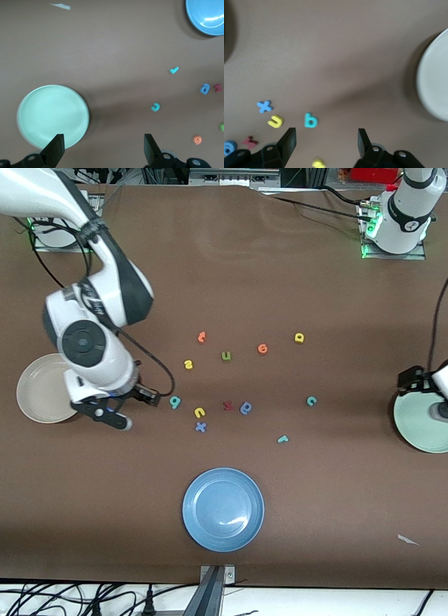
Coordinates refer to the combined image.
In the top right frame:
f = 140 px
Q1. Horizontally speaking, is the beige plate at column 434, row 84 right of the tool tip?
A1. Yes

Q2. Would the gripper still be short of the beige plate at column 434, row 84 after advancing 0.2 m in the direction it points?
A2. No

